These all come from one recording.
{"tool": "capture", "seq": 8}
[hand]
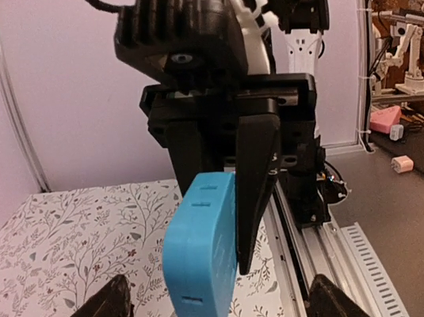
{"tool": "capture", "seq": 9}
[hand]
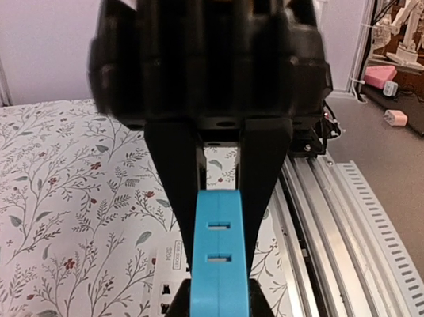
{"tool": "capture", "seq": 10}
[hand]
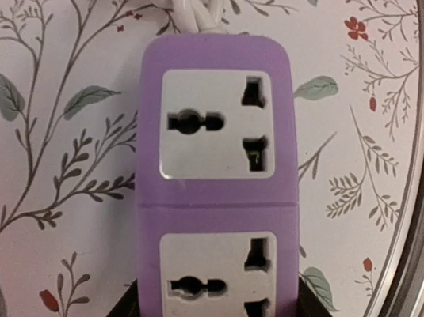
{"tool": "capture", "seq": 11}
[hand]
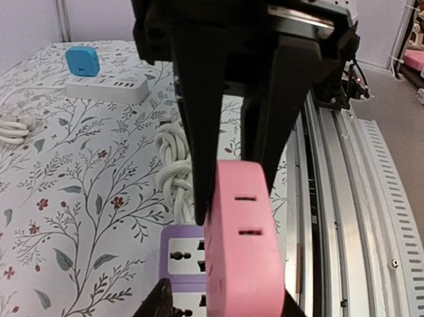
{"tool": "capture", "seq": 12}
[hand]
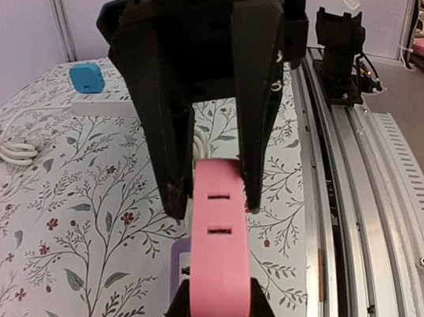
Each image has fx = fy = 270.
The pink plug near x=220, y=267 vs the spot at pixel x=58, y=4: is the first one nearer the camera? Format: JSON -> {"estimate": true}
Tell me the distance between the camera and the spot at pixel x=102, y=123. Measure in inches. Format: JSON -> {"estimate_in": 16.8}
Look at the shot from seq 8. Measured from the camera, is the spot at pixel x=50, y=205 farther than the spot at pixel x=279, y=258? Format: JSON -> {"estimate": true}
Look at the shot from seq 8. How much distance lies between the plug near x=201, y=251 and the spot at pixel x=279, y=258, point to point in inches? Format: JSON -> {"estimate_in": 15.2}
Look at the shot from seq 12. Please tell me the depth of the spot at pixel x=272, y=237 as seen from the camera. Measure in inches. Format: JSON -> {"estimate_in": 9.7}
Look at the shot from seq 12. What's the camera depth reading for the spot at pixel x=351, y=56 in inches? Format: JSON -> {"estimate_in": 16.8}
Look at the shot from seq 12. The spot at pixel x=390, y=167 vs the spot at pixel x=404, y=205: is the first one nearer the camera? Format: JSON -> {"estimate": false}
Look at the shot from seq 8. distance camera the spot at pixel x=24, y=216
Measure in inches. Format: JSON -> {"estimate_in": 24.9}
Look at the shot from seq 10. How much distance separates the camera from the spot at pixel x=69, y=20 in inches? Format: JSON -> {"estimate_in": 4.4}
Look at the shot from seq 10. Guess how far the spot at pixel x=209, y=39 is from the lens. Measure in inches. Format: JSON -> {"estimate_in": 3.3}
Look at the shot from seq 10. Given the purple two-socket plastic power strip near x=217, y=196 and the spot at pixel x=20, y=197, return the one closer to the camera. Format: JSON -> {"estimate": "purple two-socket plastic power strip near x=217, y=196"}
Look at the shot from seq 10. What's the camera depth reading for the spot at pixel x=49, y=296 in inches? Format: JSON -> {"estimate_in": 3.7}
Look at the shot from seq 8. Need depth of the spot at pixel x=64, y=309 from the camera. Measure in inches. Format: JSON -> {"estimate_in": 14.4}
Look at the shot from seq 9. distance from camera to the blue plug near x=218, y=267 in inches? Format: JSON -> {"estimate_in": 3.0}
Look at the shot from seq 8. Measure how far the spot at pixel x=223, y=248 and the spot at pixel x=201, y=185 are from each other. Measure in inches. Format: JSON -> {"estimate_in": 1.1}
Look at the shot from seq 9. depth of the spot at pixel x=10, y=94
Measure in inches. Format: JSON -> {"estimate_in": 25.7}
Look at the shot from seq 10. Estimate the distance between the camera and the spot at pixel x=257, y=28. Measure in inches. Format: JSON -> {"estimate_in": 4.9}
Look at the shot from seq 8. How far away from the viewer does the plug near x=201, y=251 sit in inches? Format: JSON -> {"estimate_in": 3.2}
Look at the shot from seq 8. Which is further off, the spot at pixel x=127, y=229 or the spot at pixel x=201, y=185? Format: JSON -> {"estimate": "spot at pixel x=127, y=229"}
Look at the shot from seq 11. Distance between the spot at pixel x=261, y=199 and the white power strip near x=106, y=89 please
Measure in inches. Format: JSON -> {"estimate_in": 16.2}
